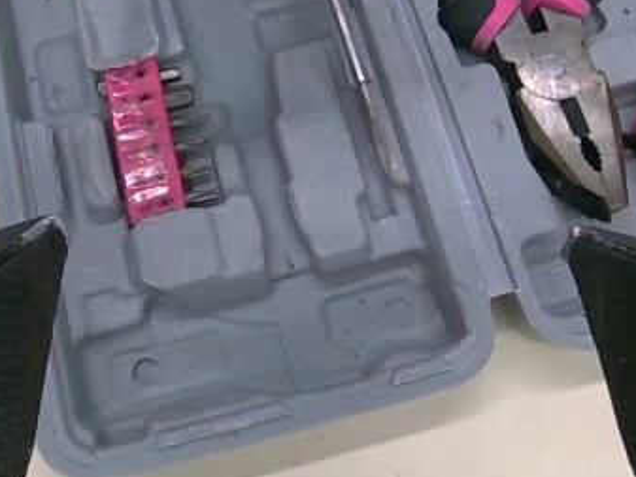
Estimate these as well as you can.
Operator: Distance of the surface at (70,83) from camera < 0.42 m?
Robot: yes
Operator: Answer this for the image: the surface at (72,251) closer to the camera than the surface at (625,408)?
Robot: no
Operator: Can you estimate how far the surface at (25,148) is from the surface at (625,408)? Measure in m. Tell me briefly.
Robot: 0.177 m
Operator: Not the pixel distance, the real one: how far is the surface at (121,78) from the surface at (100,389)? Measure in m. Tell me briefly.
Robot: Around 0.089 m.
Operator: How far does the camera sit from the surface at (121,78)? Measure in m. Answer in a sentence.
Robot: It's about 0.211 m away.
